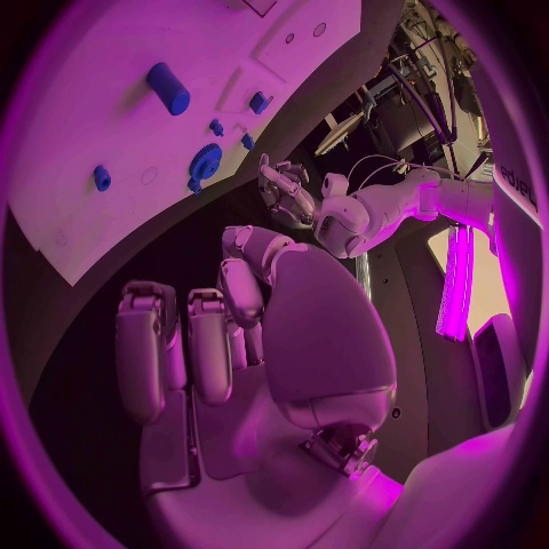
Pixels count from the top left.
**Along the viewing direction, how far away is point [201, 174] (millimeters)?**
Roughly 218mm from the viewpoint.

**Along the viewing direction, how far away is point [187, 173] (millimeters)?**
Roughly 208mm from the viewpoint.

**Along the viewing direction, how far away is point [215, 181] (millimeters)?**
Roughly 325mm from the viewpoint.

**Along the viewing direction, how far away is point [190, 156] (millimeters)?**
Roughly 183mm from the viewpoint.

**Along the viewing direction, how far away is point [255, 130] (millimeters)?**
Roughly 267mm from the viewpoint.

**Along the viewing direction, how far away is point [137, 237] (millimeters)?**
Roughly 211mm from the viewpoint.

